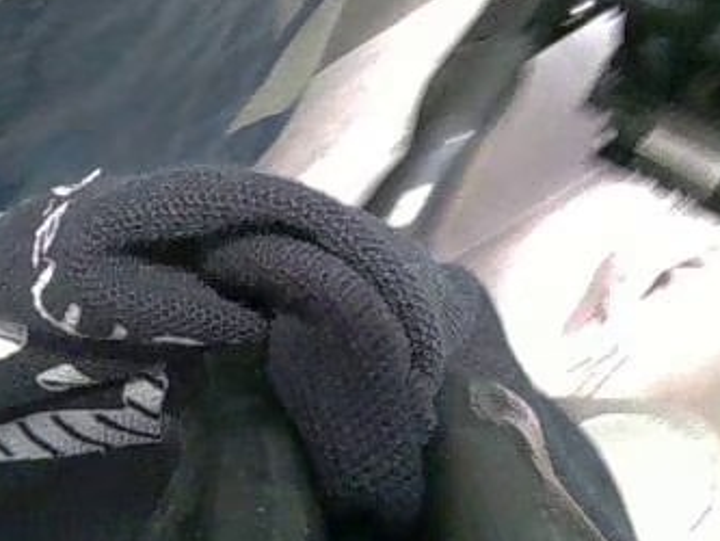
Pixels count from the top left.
Could you work out the distance between the spot at x=381, y=438 and the spot at x=197, y=271? -> The actual distance between the spot at x=381, y=438 and the spot at x=197, y=271 is close to 0.025 m.
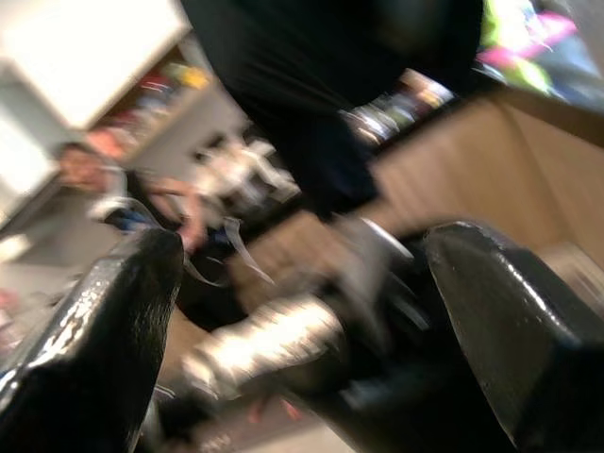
Could you work out the distance between the wooden floor at x=529, y=132 and the spot at x=541, y=420? -> The actual distance between the wooden floor at x=529, y=132 and the spot at x=541, y=420 is close to 0.998 m.
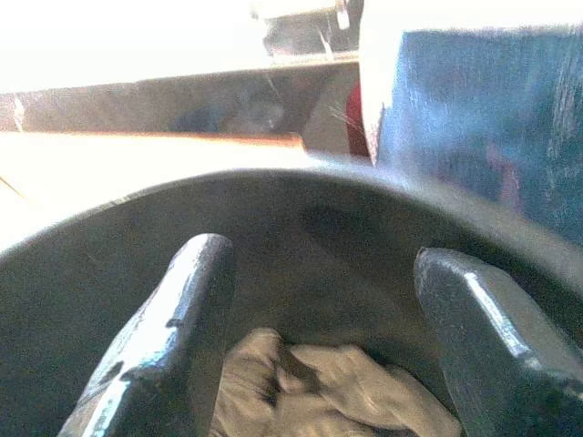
Could you work out the distance between the spot at x=281, y=222 and the pale garment at x=328, y=391? -> The actual distance between the spot at x=281, y=222 and the pale garment at x=328, y=391 is close to 0.112 m.
